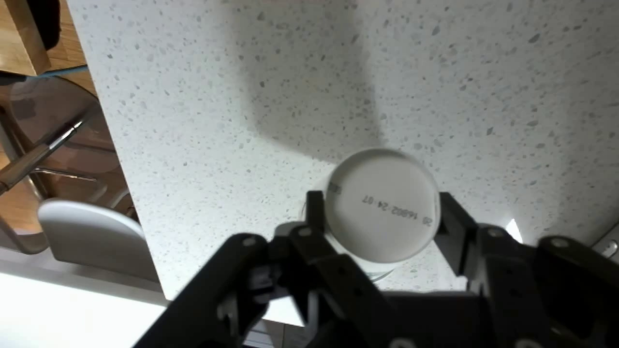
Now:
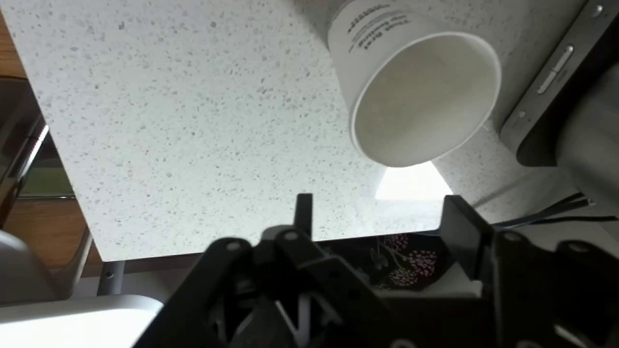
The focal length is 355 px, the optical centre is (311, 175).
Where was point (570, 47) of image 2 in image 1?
[617, 245]
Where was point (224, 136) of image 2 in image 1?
hidden
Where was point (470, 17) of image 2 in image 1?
[490, 195]
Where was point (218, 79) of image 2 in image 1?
[252, 205]
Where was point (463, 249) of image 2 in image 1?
on the gripper
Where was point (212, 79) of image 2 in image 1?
[247, 203]
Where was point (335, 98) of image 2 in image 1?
hidden
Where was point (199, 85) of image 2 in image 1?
[237, 206]
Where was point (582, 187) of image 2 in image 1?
out of view
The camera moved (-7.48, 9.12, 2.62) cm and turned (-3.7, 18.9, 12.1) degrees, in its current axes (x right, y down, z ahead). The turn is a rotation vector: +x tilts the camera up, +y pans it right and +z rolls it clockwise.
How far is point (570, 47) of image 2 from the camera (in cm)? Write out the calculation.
Match in image 1: (617, 245)
Lens distortion: small
Corrected for the turn = (617, 245) rotated by (3.7, -18.9, -12.1) degrees = (457, 169)
Disparity in y = 169 − 47 = 122 px
Pixels from centre = 169 − 175 = -6 px
Depth = (focal length × move down − pixels from centre × move ahead) ÷ disparity = (355 × 9.12 − (-6) × 2.62) ÷ 122 = (3237.6 − (-15.72)) ÷ 122 = 3253.32 ÷ 122 = 26.7 cm
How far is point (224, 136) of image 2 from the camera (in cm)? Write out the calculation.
Match in image 1: hidden, so can't triangulate
Depth by eye ≈ 27.2 cm
